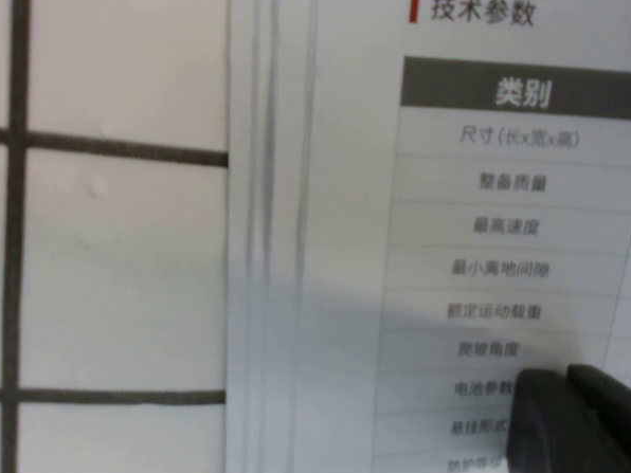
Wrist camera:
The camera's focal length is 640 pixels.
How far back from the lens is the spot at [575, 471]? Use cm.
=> 7.7
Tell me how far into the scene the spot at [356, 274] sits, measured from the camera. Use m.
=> 0.106
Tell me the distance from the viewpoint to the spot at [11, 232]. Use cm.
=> 9.8
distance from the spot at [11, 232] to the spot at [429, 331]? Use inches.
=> 2.7
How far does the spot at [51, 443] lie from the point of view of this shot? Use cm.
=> 10.6
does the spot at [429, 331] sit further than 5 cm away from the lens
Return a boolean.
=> True
